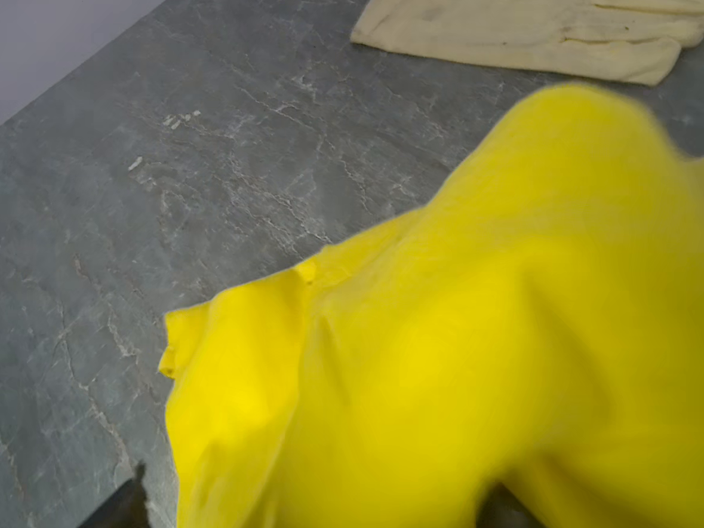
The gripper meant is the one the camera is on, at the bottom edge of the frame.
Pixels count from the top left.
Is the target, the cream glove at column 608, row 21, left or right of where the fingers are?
I'm going with right.
